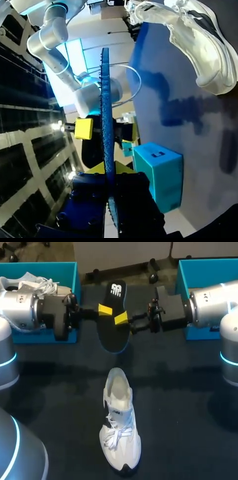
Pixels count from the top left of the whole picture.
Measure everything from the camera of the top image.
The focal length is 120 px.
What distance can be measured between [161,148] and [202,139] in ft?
1.029

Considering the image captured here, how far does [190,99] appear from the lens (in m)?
0.309

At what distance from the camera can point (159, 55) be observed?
413mm

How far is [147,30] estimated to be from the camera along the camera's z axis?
1.383ft

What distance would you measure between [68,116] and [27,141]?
234.1 centimetres

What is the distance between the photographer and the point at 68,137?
5.416 m

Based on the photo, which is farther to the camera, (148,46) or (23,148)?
(23,148)

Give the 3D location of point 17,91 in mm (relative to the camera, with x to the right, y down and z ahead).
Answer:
(-3547, -960, 2758)

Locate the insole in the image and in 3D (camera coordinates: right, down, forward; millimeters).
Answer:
(105, 109), at (-11, -8, 89)

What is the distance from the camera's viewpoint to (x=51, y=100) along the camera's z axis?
4.677 meters

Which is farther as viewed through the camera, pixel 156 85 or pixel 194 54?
pixel 156 85

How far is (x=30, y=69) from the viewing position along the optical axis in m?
3.421

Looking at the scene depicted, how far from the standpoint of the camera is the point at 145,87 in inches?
26.24

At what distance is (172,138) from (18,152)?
160.68 inches

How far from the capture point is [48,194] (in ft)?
10.191

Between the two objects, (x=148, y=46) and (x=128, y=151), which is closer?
(x=148, y=46)

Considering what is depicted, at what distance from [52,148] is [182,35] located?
5.225 metres

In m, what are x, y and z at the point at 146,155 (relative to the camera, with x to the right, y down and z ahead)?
(0.135, 0.176, 0.532)
